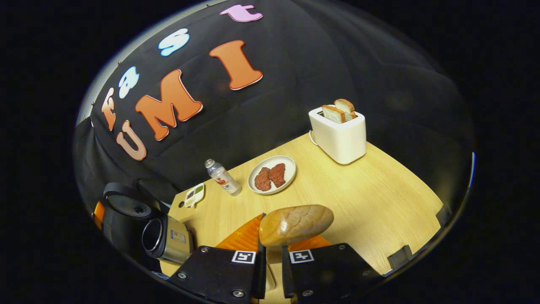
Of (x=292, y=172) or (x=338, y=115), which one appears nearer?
(x=338, y=115)

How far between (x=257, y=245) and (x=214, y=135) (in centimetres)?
66.7

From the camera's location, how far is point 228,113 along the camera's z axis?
61.3 cm

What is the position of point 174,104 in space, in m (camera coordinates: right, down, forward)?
(-0.485, -0.285, 0.513)

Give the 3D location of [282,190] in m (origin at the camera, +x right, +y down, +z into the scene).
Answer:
(0.039, 0.138, 0.447)

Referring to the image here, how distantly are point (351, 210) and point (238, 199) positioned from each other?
406 mm

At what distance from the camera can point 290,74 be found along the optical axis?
55.3 cm

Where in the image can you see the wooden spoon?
[295,224]

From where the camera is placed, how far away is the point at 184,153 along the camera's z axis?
0.658m

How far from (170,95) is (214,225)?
0.713m

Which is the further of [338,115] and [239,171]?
[239,171]

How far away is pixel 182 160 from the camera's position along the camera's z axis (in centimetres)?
67.8

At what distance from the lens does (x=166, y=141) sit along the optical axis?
590 millimetres

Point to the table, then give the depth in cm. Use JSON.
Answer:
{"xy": [380, 198], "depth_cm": 24.6}

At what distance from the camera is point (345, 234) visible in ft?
0.742

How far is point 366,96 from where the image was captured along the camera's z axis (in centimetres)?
55.7

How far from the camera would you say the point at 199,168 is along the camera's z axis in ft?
2.398

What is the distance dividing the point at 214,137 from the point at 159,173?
528mm

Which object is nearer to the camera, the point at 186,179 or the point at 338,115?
the point at 338,115
